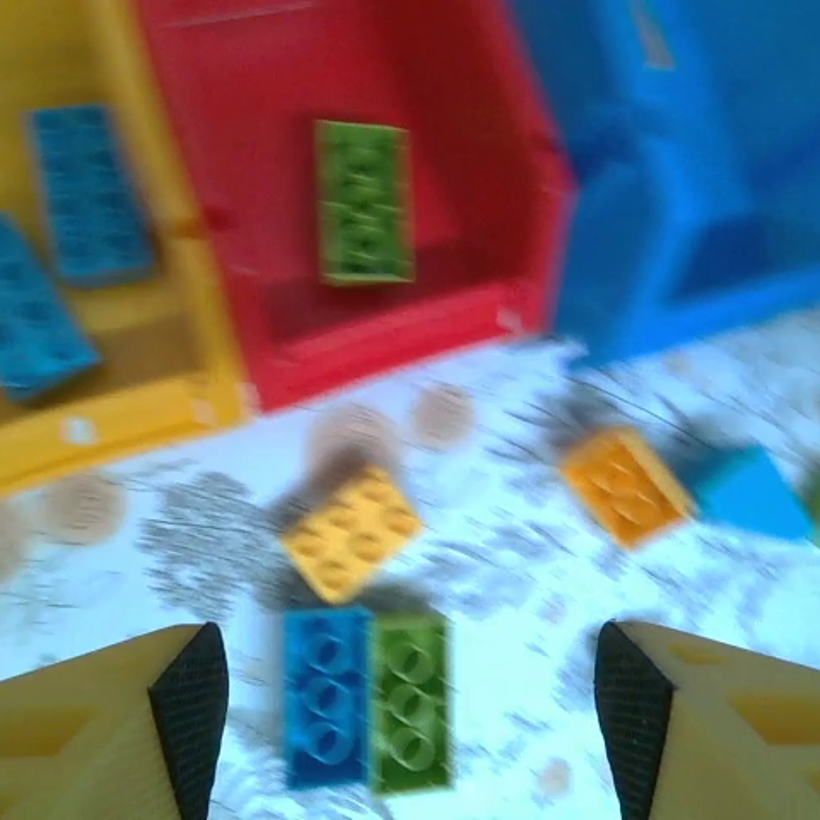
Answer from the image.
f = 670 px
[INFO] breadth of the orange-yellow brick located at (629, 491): 0.05m
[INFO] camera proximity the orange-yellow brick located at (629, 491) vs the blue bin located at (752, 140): the orange-yellow brick
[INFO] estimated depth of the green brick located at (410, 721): 0.25m
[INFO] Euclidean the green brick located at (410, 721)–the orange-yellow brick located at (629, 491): 0.13m
